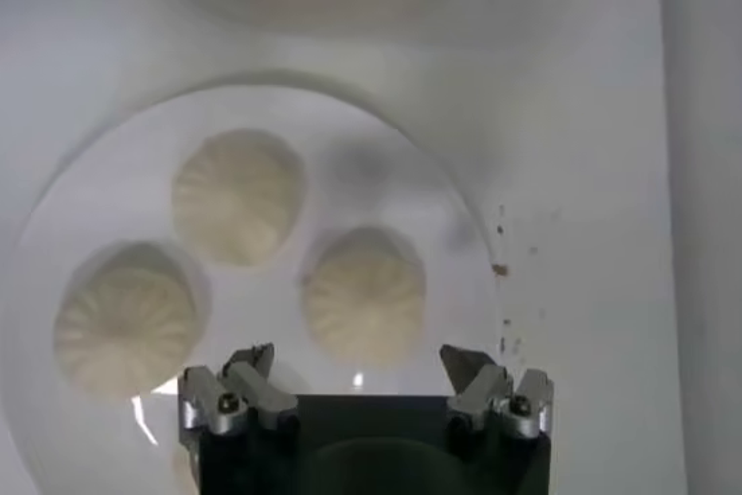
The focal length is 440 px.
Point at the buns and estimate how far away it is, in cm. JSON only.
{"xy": [364, 296], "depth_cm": 30.9}
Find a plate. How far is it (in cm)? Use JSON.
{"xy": [78, 202], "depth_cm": 27.3}
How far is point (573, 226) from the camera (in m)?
0.340
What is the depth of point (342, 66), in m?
0.322
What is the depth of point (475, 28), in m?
0.339
